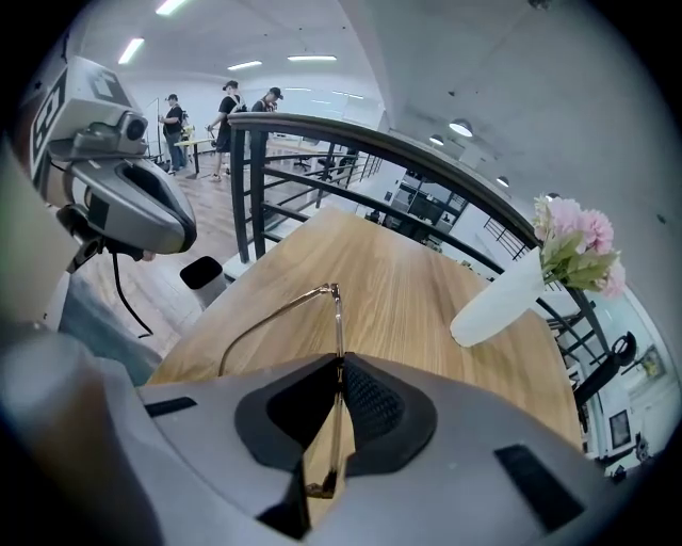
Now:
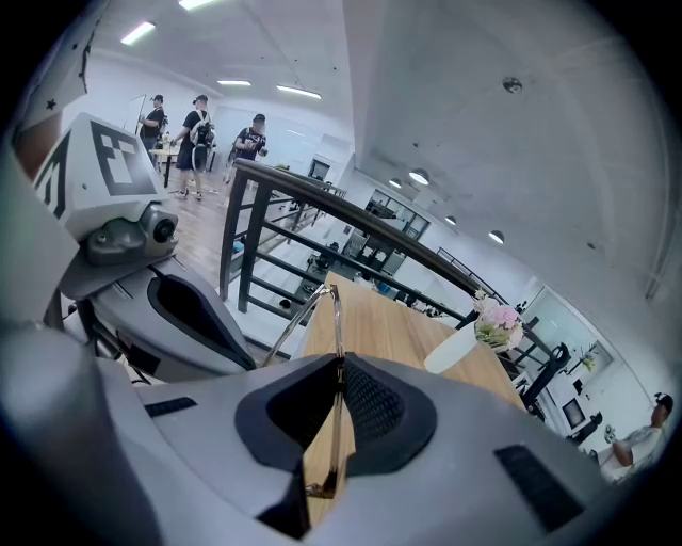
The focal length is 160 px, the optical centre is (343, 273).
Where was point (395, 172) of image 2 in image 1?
[435, 128]
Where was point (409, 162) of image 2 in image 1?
[449, 116]
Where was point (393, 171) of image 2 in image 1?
[433, 127]
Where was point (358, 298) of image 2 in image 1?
[360, 232]
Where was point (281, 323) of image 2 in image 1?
hidden
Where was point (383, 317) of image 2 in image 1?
[393, 256]
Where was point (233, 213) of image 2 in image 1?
[237, 169]
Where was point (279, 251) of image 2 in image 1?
[307, 215]
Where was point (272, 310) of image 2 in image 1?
hidden
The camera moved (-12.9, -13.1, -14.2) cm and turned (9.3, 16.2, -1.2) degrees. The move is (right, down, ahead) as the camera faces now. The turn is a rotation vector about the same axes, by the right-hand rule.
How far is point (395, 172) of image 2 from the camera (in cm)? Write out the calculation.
In image 1: (435, 128)
Lens distortion: too large to triangulate
Estimated depth ≈ 492.9 cm
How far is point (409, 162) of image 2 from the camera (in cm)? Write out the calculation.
In image 1: (449, 116)
Lens distortion: too large to triangulate
Estimated depth ≈ 407.9 cm
